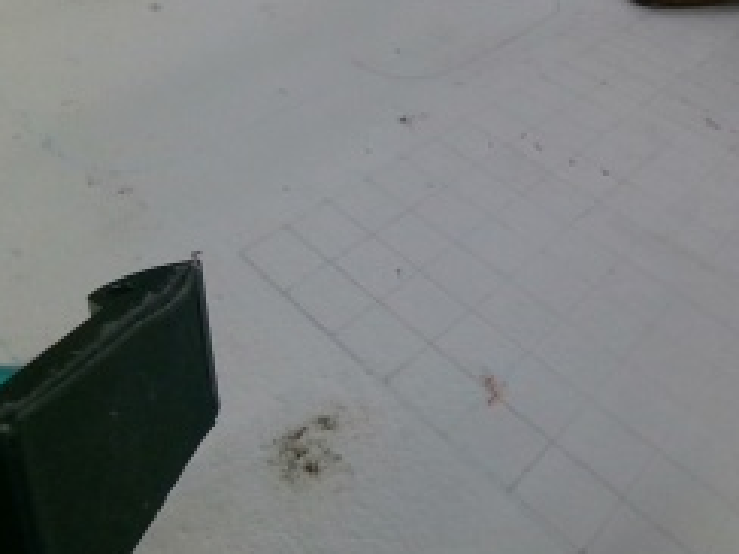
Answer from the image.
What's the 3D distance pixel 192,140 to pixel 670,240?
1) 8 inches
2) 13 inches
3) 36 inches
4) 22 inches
1) 8 inches

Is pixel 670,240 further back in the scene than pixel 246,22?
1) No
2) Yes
1) No

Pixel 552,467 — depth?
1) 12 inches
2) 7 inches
2) 7 inches

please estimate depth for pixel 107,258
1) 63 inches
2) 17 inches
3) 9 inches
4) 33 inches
3) 9 inches

